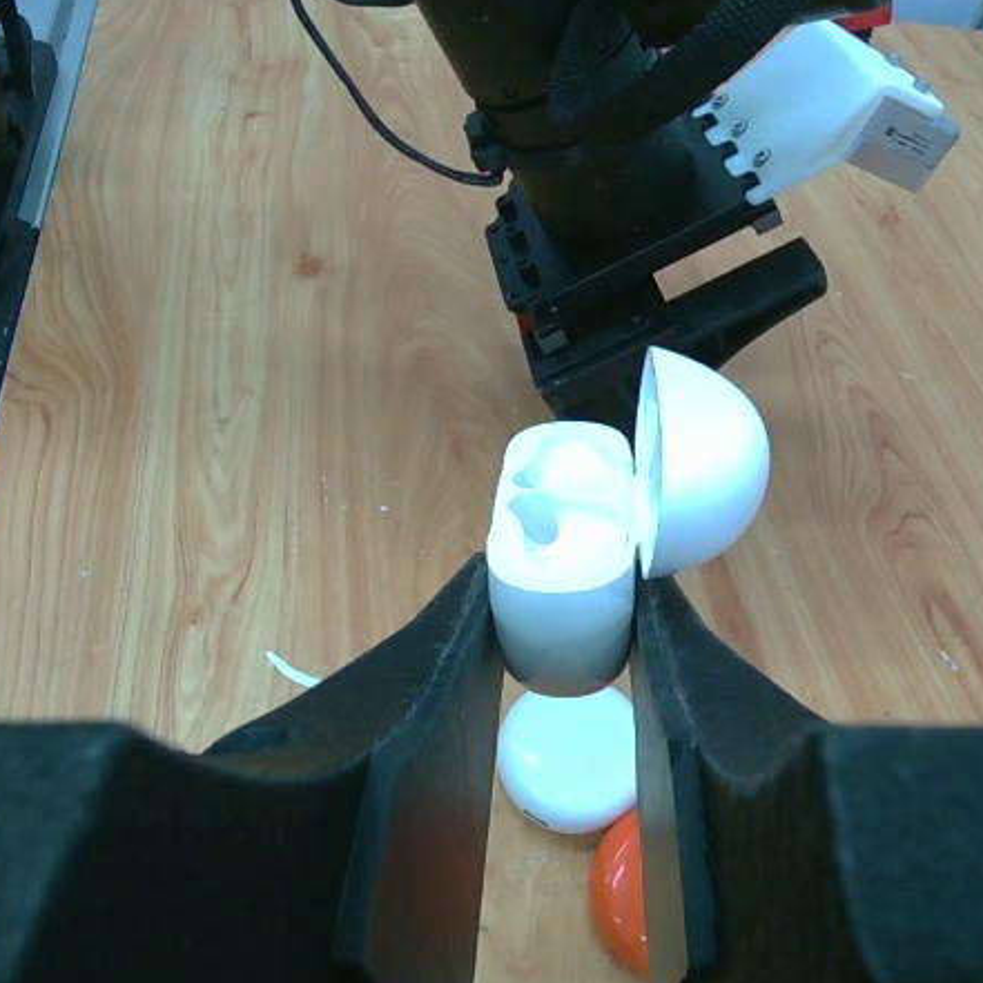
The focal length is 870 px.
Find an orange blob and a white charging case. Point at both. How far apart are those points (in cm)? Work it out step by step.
Orange blob: pixel (616, 881), depth ~ 24.8 cm
White charging case: pixel (591, 516), depth ~ 12.5 cm
Offset across the image ~ 11.3 cm
Depth offset = 24.8 - 12.5 = 12.3 cm
Straight-line distance = sqrt(offset across the image**2 + depth offset**2) = sqrt(11.3**2 + 12.3**2) = 16.7 cm
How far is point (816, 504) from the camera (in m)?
0.382
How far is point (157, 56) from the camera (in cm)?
49.0
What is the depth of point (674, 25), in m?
0.207
